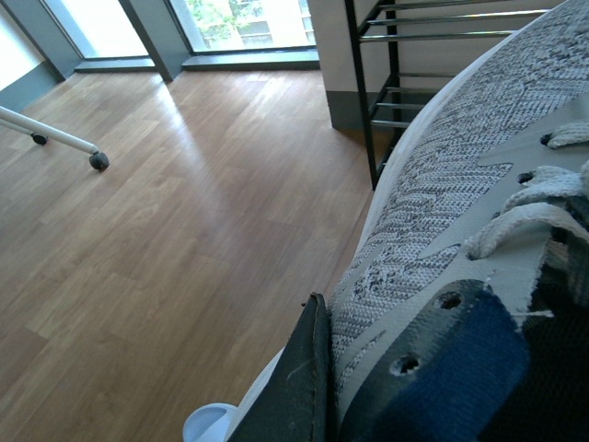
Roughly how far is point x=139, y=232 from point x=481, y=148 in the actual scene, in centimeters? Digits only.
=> 103.9
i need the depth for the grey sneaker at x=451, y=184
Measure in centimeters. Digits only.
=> 9.5
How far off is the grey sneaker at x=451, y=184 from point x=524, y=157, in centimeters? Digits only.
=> 1.8
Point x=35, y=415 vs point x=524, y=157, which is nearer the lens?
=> point x=524, y=157
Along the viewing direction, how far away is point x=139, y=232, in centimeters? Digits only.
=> 101.9
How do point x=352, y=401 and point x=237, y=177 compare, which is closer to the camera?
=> point x=352, y=401
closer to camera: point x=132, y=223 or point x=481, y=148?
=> point x=481, y=148
